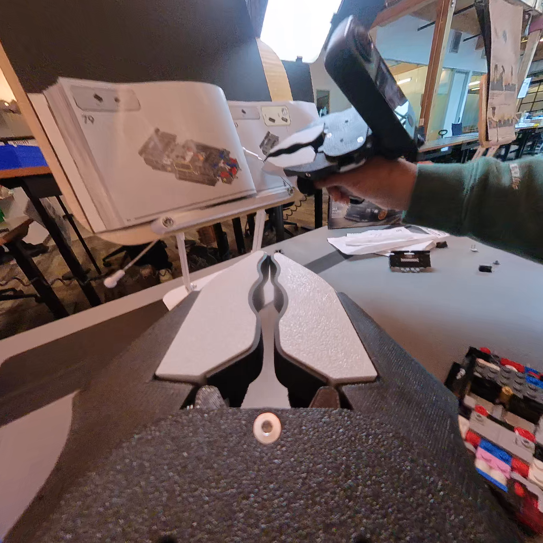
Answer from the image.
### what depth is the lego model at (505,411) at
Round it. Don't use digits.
Nineteen centimetres.

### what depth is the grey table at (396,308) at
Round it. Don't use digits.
Thirty-three centimetres.

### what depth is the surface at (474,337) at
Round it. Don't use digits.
Twenty-seven centimetres.

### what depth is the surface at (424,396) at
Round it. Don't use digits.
Six centimetres.

